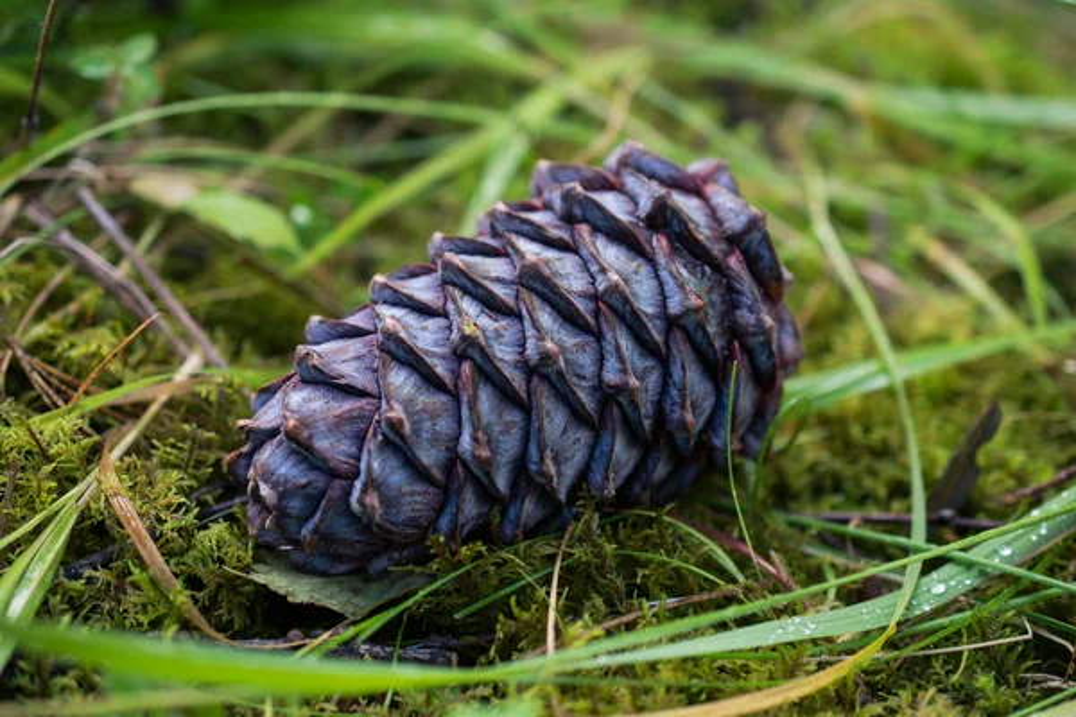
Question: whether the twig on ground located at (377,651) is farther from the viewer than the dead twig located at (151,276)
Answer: No

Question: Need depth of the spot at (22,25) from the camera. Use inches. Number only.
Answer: 9.3

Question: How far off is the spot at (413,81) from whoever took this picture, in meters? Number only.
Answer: 0.298

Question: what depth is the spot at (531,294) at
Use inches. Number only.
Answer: 7.0

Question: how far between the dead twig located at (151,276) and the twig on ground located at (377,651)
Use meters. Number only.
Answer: 0.077

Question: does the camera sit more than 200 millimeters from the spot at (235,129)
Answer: Yes

